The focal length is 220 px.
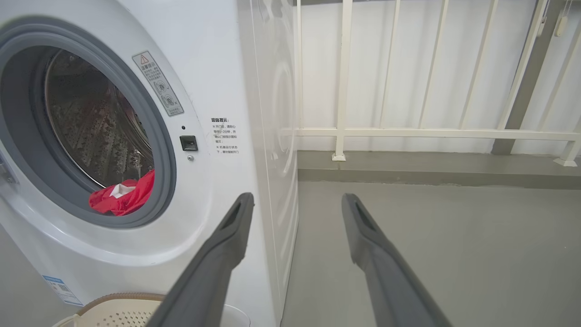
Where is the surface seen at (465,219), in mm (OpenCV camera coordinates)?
(607, 200, 752)

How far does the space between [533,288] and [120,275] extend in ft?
3.104

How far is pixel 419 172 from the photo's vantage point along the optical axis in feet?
3.161

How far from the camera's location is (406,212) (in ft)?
2.657

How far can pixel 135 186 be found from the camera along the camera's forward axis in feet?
1.425

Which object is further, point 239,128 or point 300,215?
point 300,215

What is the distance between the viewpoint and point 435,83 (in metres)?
0.987

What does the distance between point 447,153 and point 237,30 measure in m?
1.232

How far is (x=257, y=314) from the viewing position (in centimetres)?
40.9

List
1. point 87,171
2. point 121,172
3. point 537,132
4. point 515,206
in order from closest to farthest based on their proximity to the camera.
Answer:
point 87,171 → point 121,172 → point 515,206 → point 537,132

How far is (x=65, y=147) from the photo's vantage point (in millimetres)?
432

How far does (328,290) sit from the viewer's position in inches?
21.93

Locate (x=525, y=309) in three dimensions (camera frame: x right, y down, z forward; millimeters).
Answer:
(544, 339, 472)

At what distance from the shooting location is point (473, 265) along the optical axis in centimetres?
59.1

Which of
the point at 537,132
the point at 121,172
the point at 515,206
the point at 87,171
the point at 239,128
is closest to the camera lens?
the point at 239,128

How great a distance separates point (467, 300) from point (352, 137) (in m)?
0.785

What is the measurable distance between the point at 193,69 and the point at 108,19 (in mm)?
119

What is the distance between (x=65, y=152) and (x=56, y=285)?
13.09 inches

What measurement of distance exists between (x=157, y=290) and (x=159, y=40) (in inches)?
17.33

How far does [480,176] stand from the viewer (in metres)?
0.921

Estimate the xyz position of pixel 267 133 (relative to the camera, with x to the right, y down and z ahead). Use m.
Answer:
(-0.032, -0.041, 0.323)

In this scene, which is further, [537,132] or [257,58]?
[537,132]
